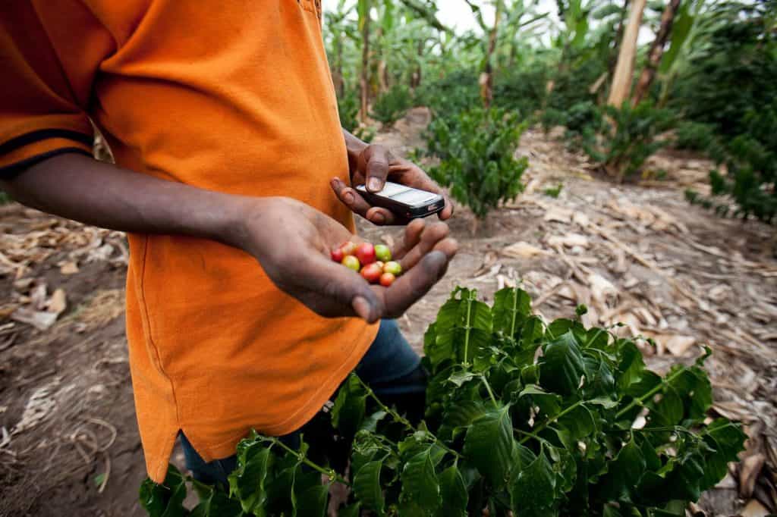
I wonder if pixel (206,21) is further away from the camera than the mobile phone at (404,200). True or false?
False
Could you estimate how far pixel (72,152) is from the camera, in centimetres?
38.8cm
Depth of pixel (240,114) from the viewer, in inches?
16.7in
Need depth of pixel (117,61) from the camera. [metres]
0.385m
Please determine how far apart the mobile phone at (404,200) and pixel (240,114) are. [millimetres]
179mm
